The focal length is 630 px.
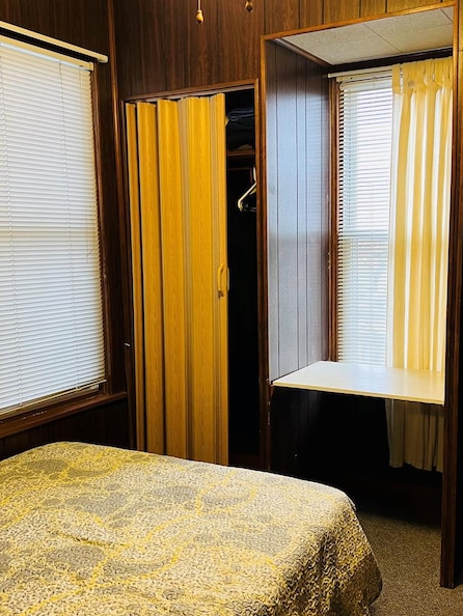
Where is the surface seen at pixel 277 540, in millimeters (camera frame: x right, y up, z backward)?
(132, -662, -1784)

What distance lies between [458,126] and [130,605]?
2.00 metres

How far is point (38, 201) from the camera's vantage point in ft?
9.57

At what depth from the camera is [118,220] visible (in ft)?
10.9

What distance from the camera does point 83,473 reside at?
2.35 m

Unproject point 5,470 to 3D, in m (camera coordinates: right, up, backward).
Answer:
(-0.85, -0.61, -2.41)

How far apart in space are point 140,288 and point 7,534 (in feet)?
5.40

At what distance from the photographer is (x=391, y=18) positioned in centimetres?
257

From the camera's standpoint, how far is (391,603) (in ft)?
8.19

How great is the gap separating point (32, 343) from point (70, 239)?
54 centimetres

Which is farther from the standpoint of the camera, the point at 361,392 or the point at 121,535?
the point at 361,392

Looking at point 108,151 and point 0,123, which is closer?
point 0,123

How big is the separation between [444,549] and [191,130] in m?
2.21

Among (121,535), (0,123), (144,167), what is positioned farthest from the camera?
(144,167)

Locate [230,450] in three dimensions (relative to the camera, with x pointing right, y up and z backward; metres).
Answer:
(0.00, -0.79, -3.50)

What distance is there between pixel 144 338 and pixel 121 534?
1568 millimetres

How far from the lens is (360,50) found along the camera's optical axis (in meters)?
3.17

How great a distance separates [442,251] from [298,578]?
2.04 metres

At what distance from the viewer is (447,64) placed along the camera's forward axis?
3.10 meters

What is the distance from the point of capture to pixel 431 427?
3.33 metres

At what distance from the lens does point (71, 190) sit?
3084mm

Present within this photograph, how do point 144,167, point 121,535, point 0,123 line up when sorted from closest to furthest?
point 121,535, point 0,123, point 144,167

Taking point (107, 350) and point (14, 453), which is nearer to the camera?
point (14, 453)
